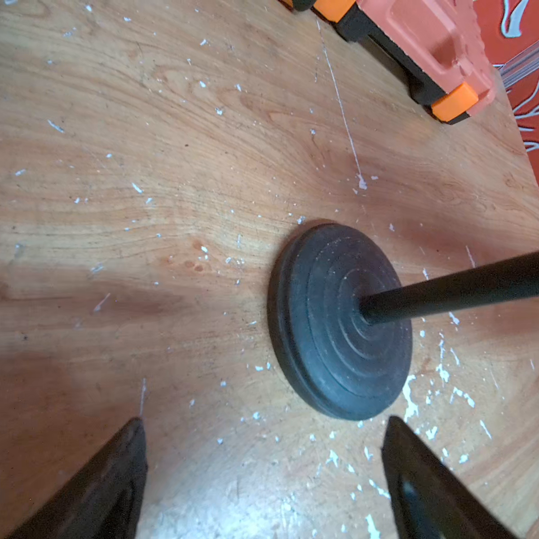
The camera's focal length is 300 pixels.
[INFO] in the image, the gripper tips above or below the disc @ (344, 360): Below.
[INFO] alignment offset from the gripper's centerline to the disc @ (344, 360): Right by 4 centimetres / down by 3 centimetres.
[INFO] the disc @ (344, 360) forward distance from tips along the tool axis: 6 centimetres.
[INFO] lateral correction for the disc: Right.
